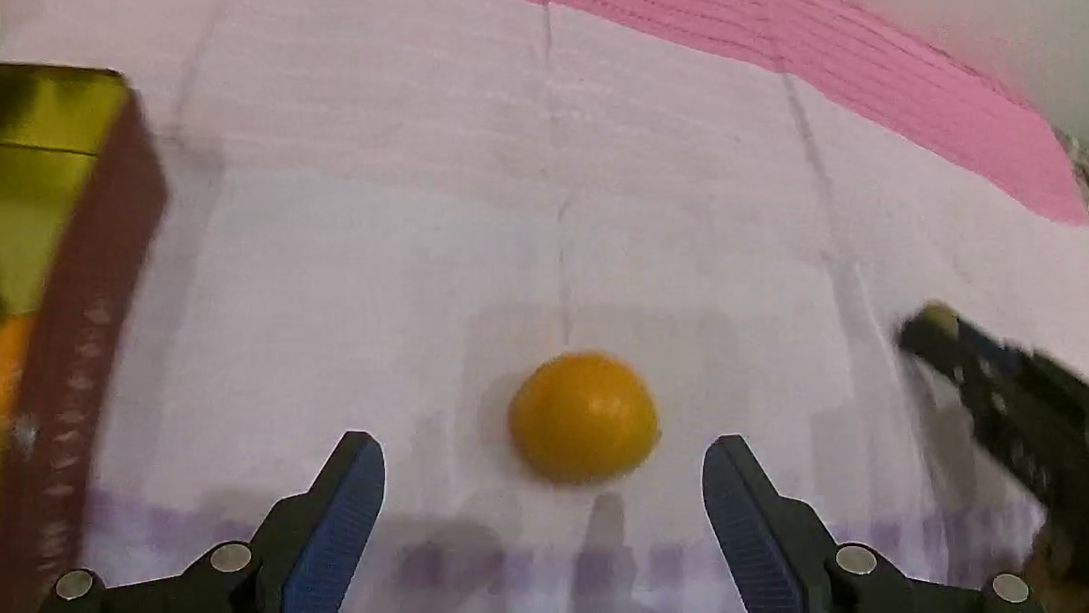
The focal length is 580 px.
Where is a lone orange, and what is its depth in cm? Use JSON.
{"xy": [583, 417], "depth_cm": 15.1}
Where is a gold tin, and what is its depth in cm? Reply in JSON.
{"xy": [98, 150], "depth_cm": 12.0}
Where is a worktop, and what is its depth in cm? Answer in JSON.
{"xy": [443, 216], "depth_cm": 20.0}
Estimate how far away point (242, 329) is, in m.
0.163
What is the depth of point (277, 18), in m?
0.220
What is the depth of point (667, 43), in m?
0.281
